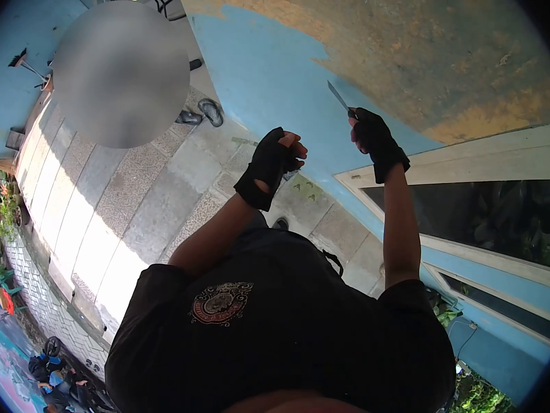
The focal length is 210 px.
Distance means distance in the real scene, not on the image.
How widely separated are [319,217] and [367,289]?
2.322 feet

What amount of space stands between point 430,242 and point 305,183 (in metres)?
0.965

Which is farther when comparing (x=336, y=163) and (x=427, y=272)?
(x=427, y=272)

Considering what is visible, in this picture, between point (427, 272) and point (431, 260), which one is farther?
point (427, 272)

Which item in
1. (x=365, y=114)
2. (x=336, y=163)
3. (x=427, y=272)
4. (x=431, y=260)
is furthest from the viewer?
(x=427, y=272)

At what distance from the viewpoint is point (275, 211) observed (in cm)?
151.8

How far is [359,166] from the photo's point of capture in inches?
32.49

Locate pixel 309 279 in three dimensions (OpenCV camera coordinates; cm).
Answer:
(12.5, 26.1, 71.7)

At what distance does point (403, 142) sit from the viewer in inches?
18.10

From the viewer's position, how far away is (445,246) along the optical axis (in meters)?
0.738

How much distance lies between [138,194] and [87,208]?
606mm

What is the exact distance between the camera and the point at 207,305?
9.24 inches

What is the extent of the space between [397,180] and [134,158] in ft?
5.782

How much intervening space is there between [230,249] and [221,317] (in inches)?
8.49

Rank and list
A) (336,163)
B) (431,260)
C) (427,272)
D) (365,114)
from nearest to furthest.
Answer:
(365,114) → (336,163) → (431,260) → (427,272)

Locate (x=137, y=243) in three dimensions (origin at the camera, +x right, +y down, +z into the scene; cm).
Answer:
(-111.4, 30.3, 143.9)

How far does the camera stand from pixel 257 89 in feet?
2.542

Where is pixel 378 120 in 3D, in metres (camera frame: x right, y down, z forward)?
(0.217, -0.176, 0.375)

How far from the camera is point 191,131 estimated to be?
1.472m

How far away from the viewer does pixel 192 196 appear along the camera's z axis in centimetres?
148.1

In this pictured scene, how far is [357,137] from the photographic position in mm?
409

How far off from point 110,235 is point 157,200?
57.5 cm
